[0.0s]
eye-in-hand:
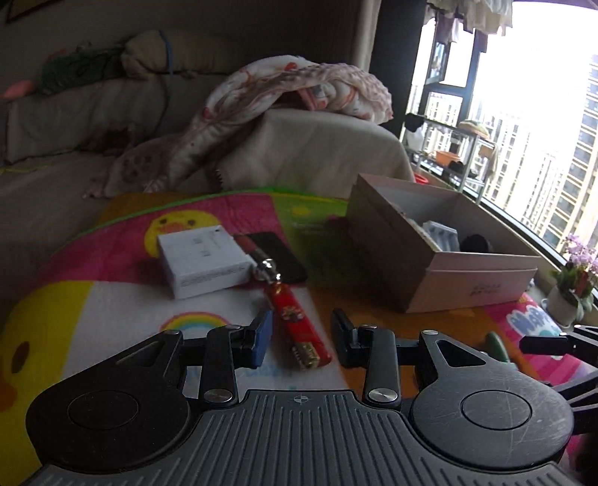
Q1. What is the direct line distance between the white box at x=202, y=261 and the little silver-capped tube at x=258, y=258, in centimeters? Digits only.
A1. 5.1

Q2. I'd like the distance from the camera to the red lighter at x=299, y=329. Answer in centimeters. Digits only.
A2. 19.5

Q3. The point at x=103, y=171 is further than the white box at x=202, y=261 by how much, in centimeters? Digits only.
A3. 32.9

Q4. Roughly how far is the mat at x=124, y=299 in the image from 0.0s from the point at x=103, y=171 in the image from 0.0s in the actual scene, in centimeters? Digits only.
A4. 54.3

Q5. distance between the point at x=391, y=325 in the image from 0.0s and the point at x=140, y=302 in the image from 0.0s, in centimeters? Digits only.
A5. 20.9

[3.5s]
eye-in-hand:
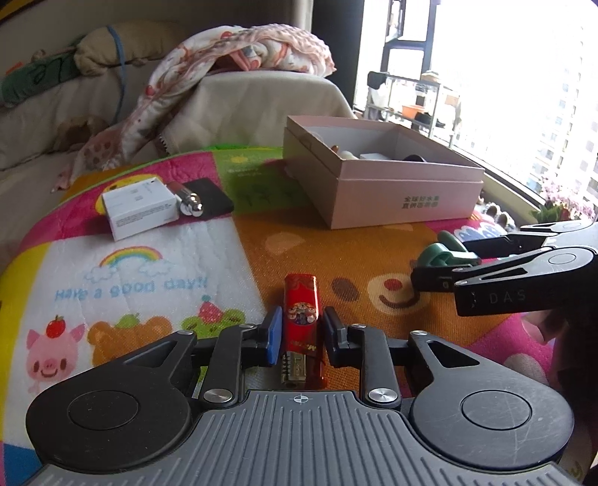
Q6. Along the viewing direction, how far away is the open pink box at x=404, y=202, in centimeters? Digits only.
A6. 26.2

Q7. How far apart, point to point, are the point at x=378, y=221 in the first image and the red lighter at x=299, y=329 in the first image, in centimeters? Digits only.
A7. 16.5

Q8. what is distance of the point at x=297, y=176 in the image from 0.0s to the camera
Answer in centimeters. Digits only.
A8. 45.5

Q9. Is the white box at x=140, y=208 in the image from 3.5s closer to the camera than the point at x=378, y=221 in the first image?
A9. Yes.

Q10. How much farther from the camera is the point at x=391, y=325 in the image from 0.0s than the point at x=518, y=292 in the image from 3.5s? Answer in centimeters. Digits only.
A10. 11.7

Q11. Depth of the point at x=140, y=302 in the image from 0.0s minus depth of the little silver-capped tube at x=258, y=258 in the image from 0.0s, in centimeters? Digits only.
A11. -5.2

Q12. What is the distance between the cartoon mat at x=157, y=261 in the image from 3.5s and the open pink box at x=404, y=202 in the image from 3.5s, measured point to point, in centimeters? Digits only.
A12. 23.2

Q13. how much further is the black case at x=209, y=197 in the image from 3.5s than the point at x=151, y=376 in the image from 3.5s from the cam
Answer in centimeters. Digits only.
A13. 22.6

